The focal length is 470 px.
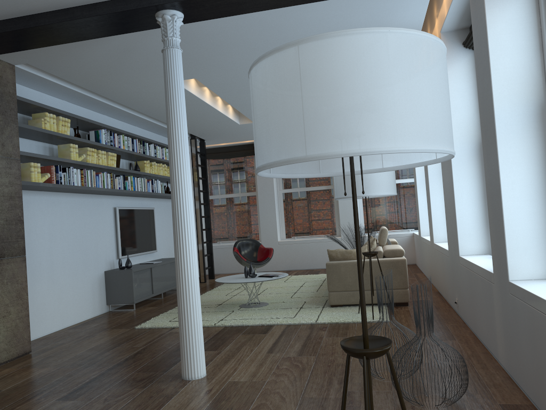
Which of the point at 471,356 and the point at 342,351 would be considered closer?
the point at 471,356

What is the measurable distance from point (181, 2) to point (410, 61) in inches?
107

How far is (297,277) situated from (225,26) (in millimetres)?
5838

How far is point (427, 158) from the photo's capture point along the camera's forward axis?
184cm

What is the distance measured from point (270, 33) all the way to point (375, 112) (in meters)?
3.56

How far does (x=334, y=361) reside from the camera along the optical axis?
3.85 metres

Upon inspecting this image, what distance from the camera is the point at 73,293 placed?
20.5ft

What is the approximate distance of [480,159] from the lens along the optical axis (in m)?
4.82

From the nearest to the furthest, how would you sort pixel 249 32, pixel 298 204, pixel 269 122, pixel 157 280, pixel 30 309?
pixel 269 122
pixel 249 32
pixel 30 309
pixel 157 280
pixel 298 204

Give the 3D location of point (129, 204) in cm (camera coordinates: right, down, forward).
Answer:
(-240, 0, 789)

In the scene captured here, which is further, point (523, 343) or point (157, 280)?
point (157, 280)

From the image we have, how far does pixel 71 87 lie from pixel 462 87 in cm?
459

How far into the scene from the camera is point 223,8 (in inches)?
148

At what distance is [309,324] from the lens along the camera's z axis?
5.22 meters

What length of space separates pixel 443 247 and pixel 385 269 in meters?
0.79

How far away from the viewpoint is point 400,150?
4.49 feet

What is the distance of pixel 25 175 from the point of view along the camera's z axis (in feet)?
17.0

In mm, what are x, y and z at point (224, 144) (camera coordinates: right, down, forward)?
(-1141, -1403, 11056)

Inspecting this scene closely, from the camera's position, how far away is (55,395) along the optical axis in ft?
11.6

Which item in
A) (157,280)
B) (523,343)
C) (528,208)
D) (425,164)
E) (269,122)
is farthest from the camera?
(157,280)

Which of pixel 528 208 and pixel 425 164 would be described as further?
pixel 528 208

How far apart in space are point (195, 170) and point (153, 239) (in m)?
1.86

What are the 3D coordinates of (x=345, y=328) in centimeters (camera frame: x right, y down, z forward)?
(76, 129, 495)
